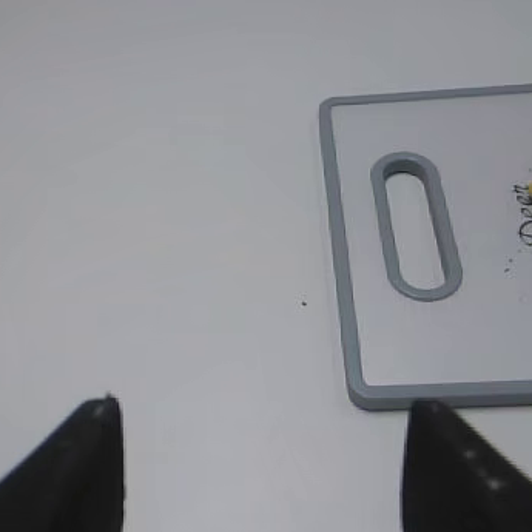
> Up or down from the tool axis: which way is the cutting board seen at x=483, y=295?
down
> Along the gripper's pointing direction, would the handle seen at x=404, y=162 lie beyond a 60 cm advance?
no
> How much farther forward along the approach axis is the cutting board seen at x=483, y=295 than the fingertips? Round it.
27 cm
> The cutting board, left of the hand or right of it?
right
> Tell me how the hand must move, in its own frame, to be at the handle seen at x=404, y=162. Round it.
right by 9 cm, then down by 4 cm, then forward by 36 cm
